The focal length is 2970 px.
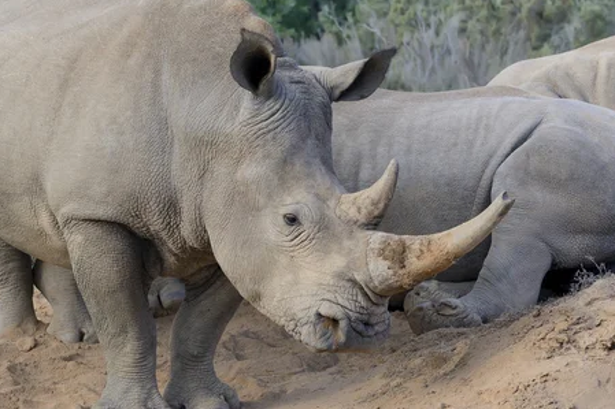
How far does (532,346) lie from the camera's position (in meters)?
12.0

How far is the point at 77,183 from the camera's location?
12389 millimetres

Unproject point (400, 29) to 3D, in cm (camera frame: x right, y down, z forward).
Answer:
(85, -160, 2712)

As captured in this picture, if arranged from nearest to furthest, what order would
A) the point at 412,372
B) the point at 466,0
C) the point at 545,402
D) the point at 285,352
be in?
the point at 545,402, the point at 412,372, the point at 285,352, the point at 466,0

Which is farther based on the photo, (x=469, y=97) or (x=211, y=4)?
(x=469, y=97)

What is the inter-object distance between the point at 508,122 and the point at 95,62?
3289 mm

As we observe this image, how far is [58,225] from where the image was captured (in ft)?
42.6

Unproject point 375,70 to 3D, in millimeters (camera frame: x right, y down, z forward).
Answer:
(292, -572, 12648)

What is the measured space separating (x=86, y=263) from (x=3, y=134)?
3.35ft

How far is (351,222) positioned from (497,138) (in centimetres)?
402

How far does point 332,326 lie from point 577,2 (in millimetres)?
16968

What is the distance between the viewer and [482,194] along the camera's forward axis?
15182 mm

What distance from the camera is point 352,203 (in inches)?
450

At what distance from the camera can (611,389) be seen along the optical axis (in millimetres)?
10853

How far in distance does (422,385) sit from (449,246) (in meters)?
1.48

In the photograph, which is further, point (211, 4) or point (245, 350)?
point (245, 350)

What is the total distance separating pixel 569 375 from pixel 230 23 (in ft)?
7.96

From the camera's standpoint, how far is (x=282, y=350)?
49.2 feet

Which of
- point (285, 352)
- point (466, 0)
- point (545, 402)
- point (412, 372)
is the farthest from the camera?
point (466, 0)

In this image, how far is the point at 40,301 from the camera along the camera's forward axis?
18.0 m

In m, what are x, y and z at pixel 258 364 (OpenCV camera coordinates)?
(-0.24, 0.79, 14.60)

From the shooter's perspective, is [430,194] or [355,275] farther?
[430,194]

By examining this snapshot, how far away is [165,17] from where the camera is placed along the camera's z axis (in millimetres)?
12777
